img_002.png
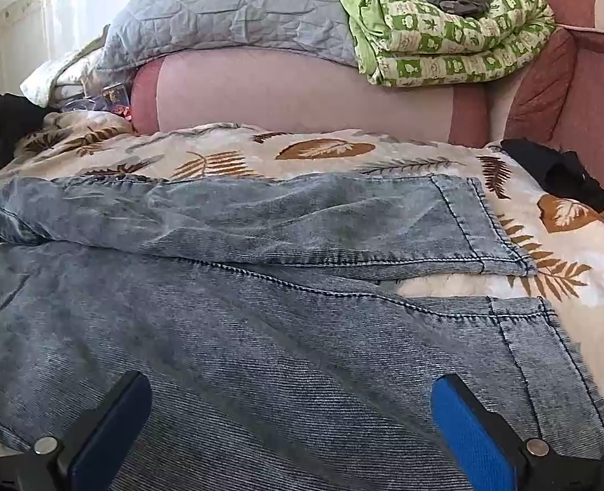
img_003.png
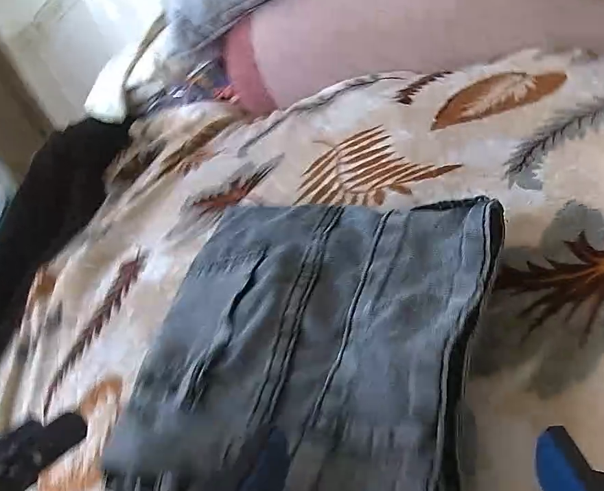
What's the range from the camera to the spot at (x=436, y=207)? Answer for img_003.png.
The depth is 24.6 cm.
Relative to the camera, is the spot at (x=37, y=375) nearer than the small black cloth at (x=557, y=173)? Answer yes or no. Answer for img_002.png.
Yes
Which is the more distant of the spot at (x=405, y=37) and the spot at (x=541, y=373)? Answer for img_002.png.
Farther: the spot at (x=405, y=37)
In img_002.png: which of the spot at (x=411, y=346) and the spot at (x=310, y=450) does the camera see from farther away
That would be the spot at (x=411, y=346).
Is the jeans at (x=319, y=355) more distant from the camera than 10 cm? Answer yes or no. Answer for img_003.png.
Yes
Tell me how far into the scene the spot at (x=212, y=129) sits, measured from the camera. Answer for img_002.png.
That's 59.7 cm.
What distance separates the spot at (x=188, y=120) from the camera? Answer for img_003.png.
73.8 cm, roughly.
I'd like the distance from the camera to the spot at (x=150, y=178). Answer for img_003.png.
The depth is 64.0 cm.
